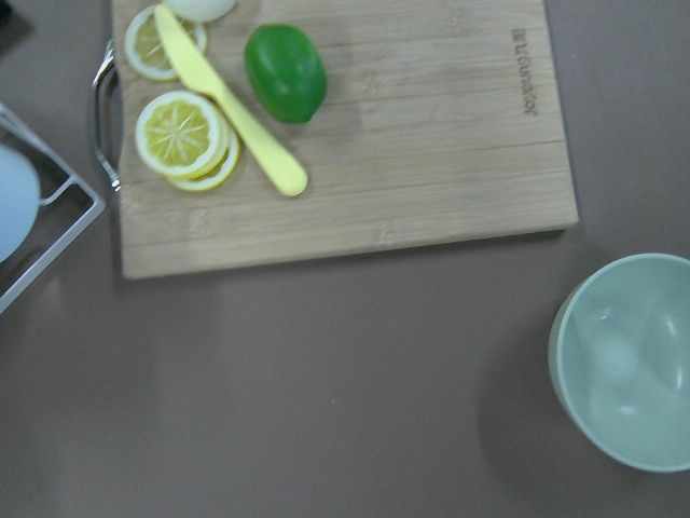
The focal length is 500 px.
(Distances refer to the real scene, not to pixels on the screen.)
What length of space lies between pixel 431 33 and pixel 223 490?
0.366m

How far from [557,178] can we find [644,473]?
0.224 m

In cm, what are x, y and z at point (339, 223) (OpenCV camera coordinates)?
(-0.5, -2.7, 36.0)

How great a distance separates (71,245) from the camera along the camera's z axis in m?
0.362

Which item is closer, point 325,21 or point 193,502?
point 193,502

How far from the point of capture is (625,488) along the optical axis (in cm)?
36.1

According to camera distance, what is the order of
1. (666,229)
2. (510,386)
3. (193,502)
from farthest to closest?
(666,229), (510,386), (193,502)

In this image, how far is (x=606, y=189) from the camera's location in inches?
15.38

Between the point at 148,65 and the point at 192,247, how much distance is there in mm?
138

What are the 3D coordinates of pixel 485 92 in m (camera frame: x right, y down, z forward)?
(0.106, -0.128, 0.379)

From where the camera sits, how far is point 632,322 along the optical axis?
376 millimetres

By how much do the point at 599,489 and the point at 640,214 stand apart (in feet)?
0.684

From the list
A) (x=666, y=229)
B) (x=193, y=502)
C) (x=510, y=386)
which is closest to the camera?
(x=193, y=502)

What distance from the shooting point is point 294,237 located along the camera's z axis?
14.03 inches

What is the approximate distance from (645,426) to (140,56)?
1.468 ft

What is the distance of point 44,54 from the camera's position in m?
0.379

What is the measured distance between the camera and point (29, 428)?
0.344 m

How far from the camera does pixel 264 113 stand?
365mm

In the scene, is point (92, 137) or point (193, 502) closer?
point (193, 502)

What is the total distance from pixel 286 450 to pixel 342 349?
0.263 feet

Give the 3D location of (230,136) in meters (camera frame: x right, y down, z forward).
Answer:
(-0.081, -0.088, 0.354)

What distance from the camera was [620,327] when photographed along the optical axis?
37.6 cm

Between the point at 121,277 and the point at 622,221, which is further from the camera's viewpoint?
the point at 622,221
